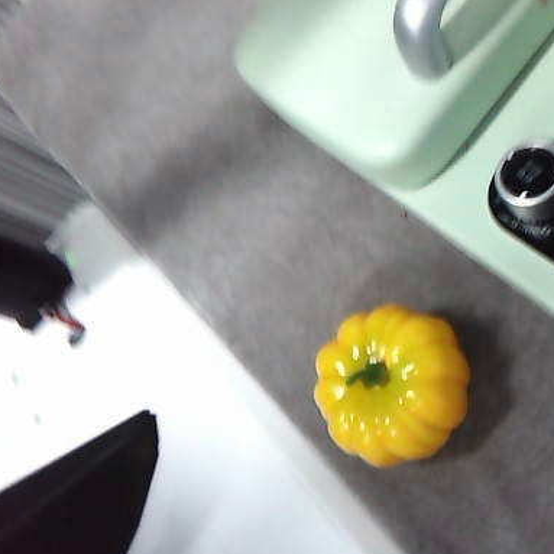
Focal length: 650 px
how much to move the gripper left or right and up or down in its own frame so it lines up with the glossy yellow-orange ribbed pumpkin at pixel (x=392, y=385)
Right: 0.009 meters and down: 0.094 meters.
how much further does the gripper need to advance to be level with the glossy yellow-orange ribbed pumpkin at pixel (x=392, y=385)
0.172 meters.
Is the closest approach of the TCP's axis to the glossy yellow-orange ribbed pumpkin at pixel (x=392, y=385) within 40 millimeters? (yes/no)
No.
